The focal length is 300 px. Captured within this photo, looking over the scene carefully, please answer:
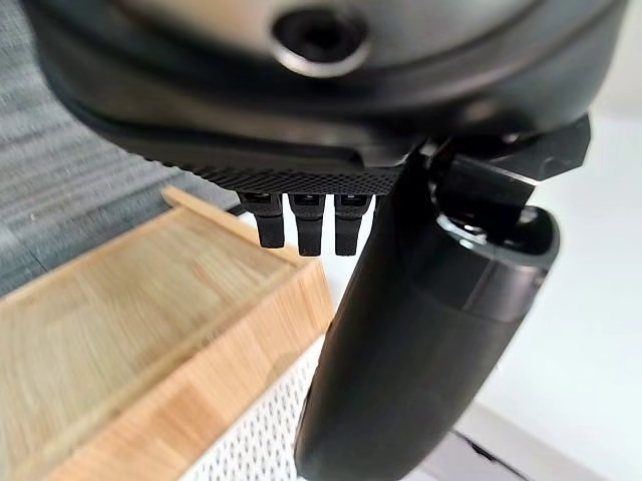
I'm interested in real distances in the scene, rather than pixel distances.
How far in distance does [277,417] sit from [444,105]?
1.260 feet

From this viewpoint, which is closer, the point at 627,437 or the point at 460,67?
the point at 460,67

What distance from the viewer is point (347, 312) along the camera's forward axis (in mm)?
74

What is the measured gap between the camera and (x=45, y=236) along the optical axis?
519 millimetres

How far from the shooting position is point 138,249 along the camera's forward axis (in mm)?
444

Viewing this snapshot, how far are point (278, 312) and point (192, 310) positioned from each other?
9.4 cm

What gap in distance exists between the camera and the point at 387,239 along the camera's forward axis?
0.064 metres

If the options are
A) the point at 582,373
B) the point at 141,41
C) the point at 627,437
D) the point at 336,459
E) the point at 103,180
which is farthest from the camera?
the point at 103,180

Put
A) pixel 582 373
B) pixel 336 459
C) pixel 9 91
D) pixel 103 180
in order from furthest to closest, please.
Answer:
pixel 103 180 → pixel 9 91 → pixel 582 373 → pixel 336 459

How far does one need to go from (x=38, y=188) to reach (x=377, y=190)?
25.40 inches

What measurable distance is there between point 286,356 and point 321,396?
0.327 meters

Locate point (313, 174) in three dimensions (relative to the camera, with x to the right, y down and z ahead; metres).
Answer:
(-0.005, -0.019, 0.076)

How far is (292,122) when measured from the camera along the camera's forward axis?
0.055 meters

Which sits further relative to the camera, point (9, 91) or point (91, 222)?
point (91, 222)

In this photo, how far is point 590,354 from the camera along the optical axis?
346mm

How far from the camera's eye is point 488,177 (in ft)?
0.184

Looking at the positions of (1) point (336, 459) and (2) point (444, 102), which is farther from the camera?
(1) point (336, 459)

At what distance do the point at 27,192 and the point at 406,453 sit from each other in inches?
26.34

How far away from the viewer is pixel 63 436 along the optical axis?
0.259 meters

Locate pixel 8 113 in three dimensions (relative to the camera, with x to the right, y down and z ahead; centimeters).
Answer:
(-48.0, -20.5, 44.0)

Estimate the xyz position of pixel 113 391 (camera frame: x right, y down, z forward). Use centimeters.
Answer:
(-20.5, 12.8, 28.3)

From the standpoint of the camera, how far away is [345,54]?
0.047 metres

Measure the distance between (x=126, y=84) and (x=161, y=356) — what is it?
316 millimetres
